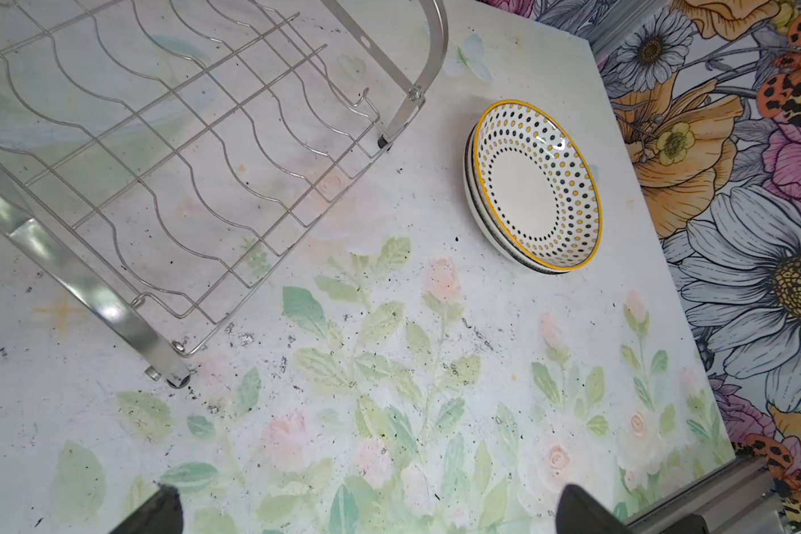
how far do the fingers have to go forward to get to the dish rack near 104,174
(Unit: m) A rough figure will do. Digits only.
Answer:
0.25
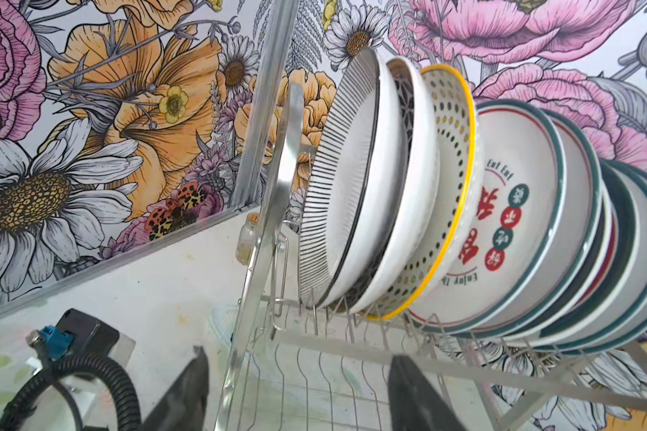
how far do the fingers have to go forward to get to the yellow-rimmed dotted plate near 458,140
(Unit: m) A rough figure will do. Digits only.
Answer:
0.15
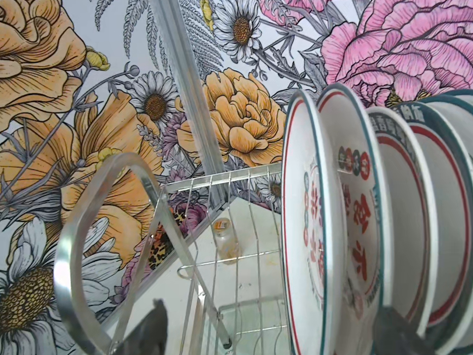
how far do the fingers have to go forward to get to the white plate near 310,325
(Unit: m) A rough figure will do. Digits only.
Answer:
0.09
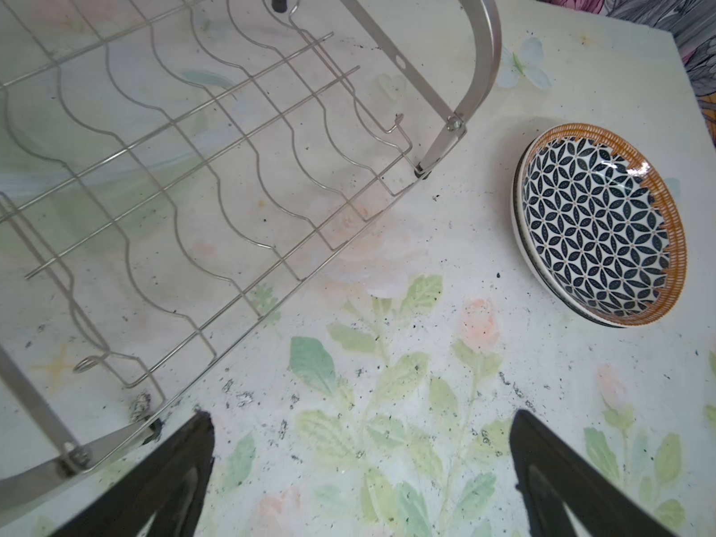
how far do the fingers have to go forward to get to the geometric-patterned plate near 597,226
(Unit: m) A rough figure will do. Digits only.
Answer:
0.26
